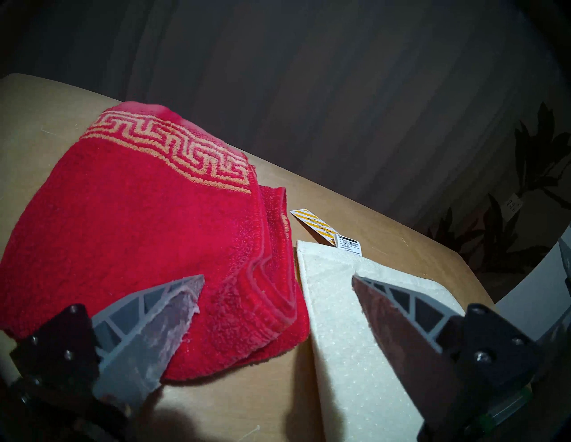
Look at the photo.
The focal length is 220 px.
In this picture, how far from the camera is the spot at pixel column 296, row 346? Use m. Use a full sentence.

The spot at pixel column 296, row 346 sits 0.147 meters from the camera.

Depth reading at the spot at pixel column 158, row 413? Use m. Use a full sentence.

The camera sees the spot at pixel column 158, row 413 at a depth of 0.084 meters.

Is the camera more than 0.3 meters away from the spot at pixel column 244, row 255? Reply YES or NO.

NO

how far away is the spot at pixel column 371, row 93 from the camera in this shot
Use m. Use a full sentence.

The distance from the camera to the spot at pixel column 371, row 93 is 0.782 meters.

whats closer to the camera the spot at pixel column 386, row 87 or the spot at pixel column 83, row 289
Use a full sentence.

Between the spot at pixel column 386, row 87 and the spot at pixel column 83, row 289, the one that comes first in depth is the spot at pixel column 83, row 289.

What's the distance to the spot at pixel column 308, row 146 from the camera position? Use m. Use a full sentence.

The range from the camera to the spot at pixel column 308, row 146 is 0.909 meters.

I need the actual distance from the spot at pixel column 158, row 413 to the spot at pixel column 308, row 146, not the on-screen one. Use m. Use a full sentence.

The 3D distance between the spot at pixel column 158, row 413 and the spot at pixel column 308, row 146 comes to 0.935 meters.

